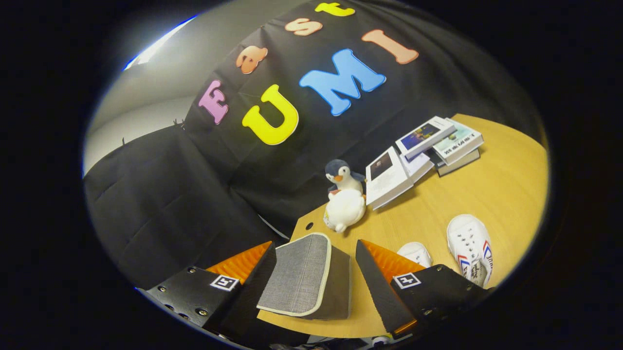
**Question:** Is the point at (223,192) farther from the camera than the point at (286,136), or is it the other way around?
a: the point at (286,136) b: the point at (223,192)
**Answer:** b

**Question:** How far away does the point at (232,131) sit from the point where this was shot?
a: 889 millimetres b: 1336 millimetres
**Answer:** a

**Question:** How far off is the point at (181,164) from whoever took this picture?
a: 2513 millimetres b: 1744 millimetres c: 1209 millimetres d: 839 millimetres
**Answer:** d

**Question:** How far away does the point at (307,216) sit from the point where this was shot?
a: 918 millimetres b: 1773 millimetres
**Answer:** a

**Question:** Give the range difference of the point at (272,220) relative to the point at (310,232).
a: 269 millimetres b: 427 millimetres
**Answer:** b

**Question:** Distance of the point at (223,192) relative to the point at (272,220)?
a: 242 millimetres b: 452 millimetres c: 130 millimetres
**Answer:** b

